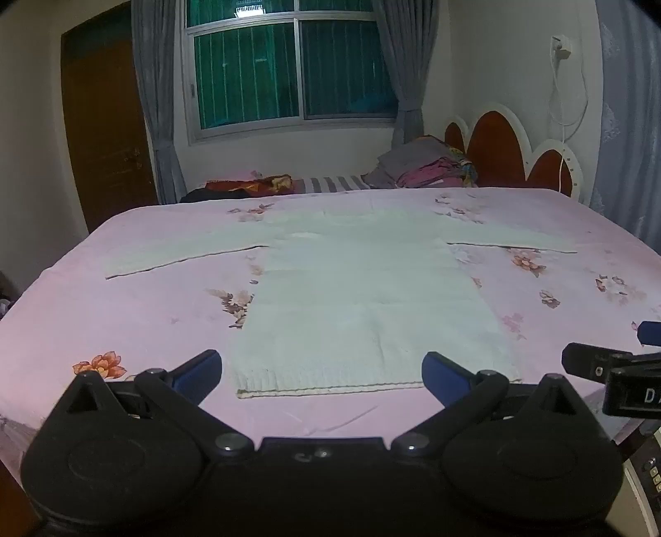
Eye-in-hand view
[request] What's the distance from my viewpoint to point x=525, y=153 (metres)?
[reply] 1.27 meters
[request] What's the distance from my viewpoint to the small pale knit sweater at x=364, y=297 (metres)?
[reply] 0.46 meters
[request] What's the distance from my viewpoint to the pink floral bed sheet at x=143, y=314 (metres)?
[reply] 0.44 meters
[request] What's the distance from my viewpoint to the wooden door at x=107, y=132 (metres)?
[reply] 1.80 meters
